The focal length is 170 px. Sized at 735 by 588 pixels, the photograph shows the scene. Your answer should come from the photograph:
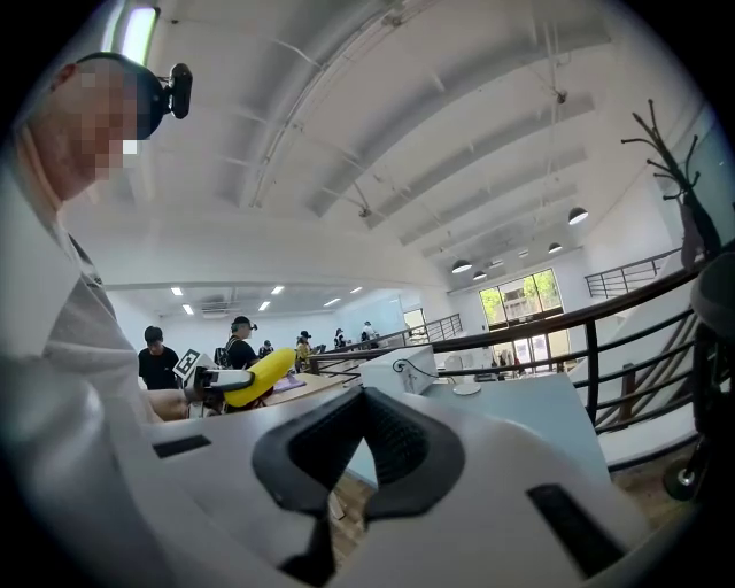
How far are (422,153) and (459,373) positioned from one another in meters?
3.085

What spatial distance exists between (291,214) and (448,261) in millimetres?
5746

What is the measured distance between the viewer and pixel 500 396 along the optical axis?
1.943 feet

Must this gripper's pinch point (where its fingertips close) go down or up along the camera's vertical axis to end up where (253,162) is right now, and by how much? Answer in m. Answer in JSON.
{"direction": "up", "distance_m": 1.513}

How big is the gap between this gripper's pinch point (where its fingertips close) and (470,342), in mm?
1040

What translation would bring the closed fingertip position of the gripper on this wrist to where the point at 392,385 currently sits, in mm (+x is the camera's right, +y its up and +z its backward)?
(125, -400, -702)

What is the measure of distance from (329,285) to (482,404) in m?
2.795

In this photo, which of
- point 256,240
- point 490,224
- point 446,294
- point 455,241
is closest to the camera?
point 256,240

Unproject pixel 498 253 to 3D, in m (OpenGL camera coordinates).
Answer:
(4.722, 1.504, -5.346)

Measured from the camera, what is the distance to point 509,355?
5504mm

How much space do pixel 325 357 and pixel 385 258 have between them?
2.972m

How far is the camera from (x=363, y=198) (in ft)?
7.815

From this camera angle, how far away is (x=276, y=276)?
7.755 ft

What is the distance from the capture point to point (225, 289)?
4.359m

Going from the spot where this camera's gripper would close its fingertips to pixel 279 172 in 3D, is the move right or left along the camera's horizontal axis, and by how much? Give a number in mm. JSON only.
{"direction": "left", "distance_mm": 1100}

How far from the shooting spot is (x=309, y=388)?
1518mm

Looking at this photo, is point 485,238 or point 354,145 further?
point 485,238

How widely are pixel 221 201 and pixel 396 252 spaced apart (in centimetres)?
403.8

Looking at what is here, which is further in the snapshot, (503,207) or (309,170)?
(503,207)

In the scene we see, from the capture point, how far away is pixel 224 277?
6.154ft

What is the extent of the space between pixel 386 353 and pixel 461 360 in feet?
22.543

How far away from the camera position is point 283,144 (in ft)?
4.480

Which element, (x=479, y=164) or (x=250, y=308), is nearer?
(x=479, y=164)

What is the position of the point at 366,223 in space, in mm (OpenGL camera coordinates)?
(-36, 1668, -3887)

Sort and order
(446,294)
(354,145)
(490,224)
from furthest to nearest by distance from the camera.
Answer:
(446,294) → (490,224) → (354,145)

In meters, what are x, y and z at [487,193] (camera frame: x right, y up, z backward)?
(2.803, 2.388, -3.284)

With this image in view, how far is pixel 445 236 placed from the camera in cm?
495.4
